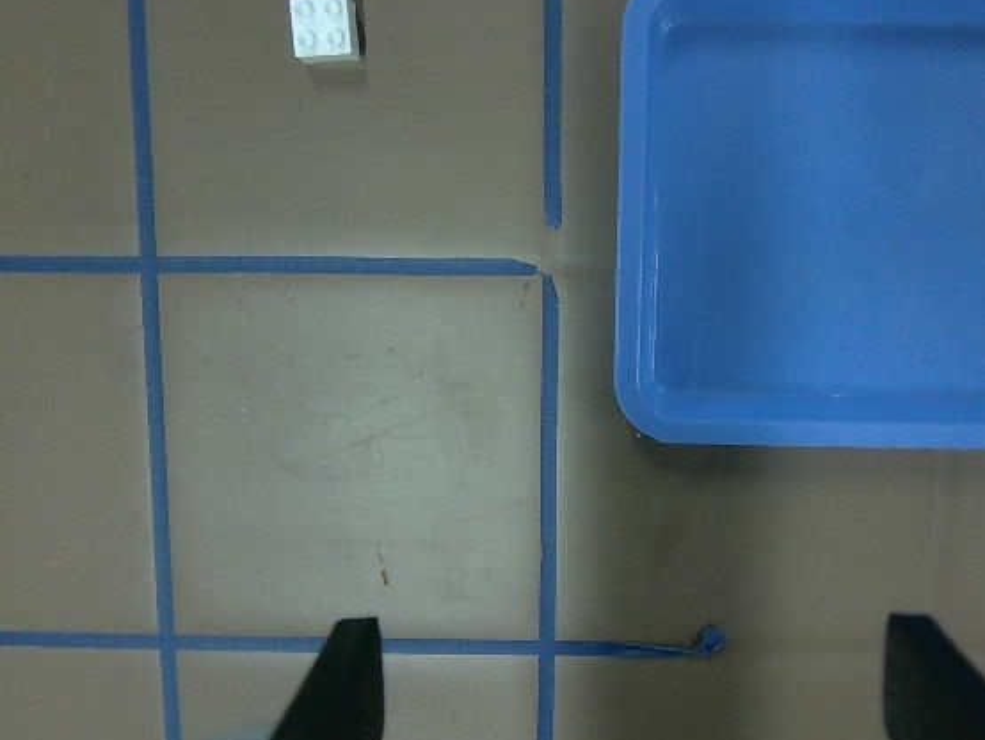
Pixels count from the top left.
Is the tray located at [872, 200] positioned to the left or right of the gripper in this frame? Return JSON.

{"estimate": "right"}

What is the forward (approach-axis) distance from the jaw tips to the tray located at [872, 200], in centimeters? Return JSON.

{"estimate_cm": 33.4}

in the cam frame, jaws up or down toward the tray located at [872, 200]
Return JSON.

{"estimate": "up"}

